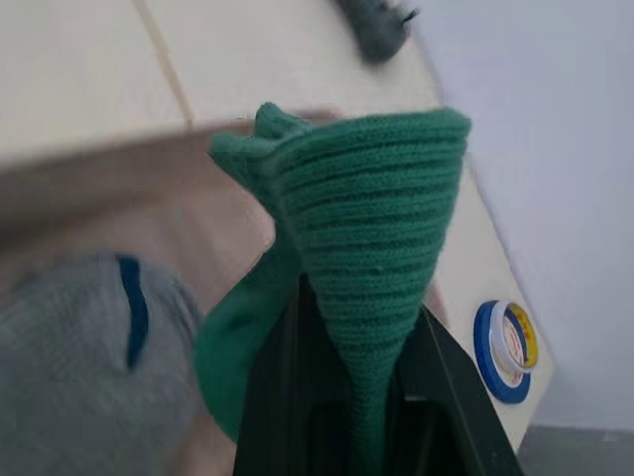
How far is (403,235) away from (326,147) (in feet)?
0.05

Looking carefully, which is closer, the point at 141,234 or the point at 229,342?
the point at 229,342

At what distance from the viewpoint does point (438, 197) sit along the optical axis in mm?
57

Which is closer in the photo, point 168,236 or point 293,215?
point 293,215

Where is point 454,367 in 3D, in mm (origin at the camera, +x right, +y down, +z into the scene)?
(22, 20, 63)

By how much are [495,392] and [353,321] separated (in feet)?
1.50

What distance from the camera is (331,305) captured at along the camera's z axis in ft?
0.20

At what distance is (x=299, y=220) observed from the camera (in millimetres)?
61

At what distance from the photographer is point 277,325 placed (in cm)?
6.9

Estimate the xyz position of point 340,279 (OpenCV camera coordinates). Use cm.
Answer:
(0.3, 0.6, 5.9)

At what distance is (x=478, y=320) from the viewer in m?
0.47

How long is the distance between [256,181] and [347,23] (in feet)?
1.41

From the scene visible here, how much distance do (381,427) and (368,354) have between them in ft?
0.04

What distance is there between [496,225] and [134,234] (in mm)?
514

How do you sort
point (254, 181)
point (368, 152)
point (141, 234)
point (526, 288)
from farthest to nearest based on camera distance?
point (526, 288) → point (141, 234) → point (254, 181) → point (368, 152)

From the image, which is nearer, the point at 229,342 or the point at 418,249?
the point at 418,249

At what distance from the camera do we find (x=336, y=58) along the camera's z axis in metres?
0.41

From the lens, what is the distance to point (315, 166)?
57 millimetres

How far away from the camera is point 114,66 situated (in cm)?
24.5

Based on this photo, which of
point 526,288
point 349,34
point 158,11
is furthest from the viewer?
point 526,288

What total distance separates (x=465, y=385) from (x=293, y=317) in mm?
29

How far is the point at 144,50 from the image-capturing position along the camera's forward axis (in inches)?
10.28

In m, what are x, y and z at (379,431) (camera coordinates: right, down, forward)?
(0.009, 0.029, 0.061)
